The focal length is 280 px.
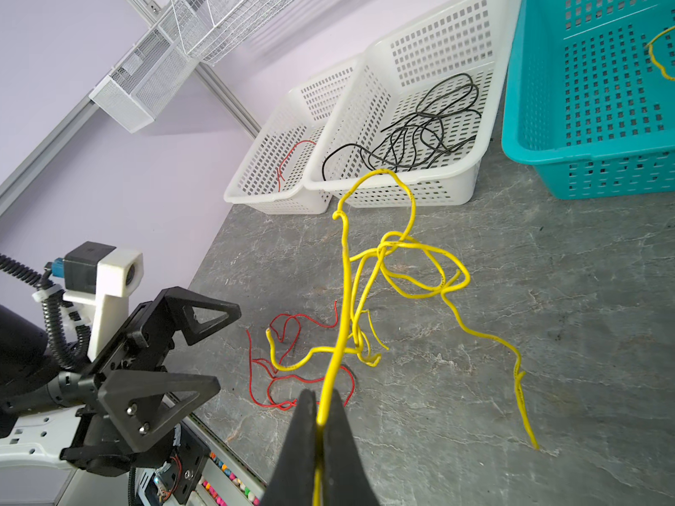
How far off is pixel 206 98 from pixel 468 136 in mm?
742

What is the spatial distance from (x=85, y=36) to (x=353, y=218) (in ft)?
2.362

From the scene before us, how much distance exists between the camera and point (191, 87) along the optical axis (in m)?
0.767

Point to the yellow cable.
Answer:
(345, 271)

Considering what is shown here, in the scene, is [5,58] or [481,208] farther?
[5,58]

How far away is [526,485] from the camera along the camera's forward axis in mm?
247

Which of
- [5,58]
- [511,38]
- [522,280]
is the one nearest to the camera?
[522,280]

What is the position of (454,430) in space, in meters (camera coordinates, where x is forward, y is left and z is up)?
(0.288, -0.111, -0.159)

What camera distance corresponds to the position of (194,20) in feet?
1.990

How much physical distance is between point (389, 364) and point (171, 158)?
29.07 inches

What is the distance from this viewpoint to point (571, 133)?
36.5cm

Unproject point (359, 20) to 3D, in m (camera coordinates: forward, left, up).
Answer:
(0.568, -0.042, 0.445)

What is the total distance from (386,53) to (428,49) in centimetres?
7.9

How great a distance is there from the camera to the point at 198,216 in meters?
0.796

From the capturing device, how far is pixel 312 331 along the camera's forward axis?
436 mm

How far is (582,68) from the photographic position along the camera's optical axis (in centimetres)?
39.9

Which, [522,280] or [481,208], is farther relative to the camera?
[481,208]

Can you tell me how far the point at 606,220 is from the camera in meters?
0.306
